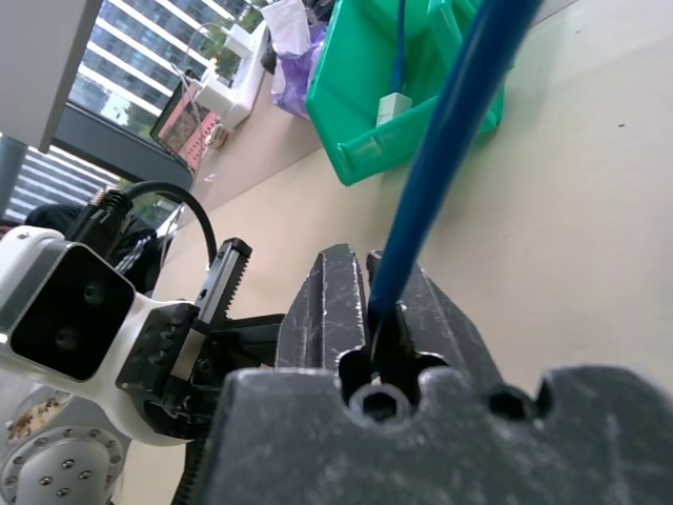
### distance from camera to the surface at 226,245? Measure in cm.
Close to 19.9 cm.

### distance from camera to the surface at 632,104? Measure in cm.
Close to 18.6 cm.

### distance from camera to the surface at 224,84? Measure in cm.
Close to 67.9 cm.

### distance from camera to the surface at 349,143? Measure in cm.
Close to 28.2 cm.

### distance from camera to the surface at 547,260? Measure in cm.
Close to 18.8 cm.

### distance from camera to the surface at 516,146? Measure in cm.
Close to 22.8 cm.

